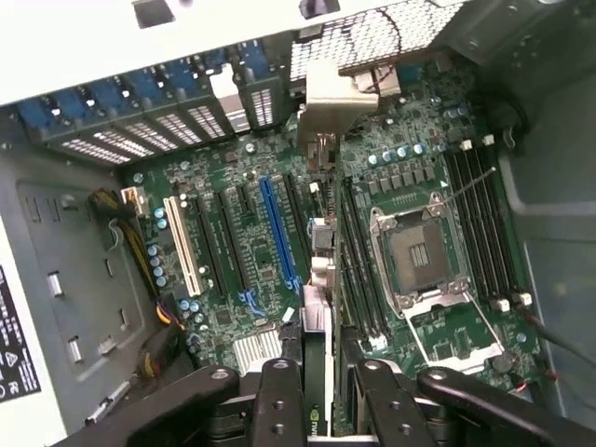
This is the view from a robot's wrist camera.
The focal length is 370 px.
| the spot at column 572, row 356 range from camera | 301 millimetres |
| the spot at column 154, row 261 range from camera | 312 millimetres |
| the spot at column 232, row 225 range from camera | 319 millimetres |
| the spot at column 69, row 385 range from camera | 190 millimetres |
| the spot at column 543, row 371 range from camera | 333 millimetres |
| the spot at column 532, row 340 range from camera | 335 millimetres |
